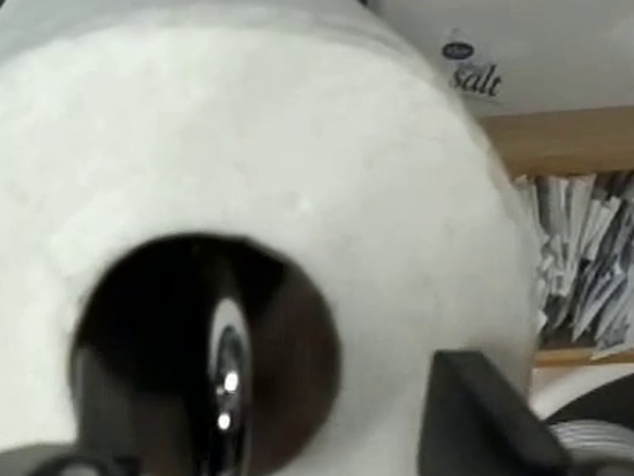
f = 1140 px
From where the picture was taken, point (627,134) is about 19 inches away.
The paper roll at (216,142) is at a depth of 6 inches.
Seen from the camera, of point (566,97) and point (476,293) the further one is point (566,97).
Between point (409,277) and point (120,372), the object deeper in the scene is point (409,277).
The direct distance between the paper roll at (216,142) and point (627,134) works out to 13 inches.
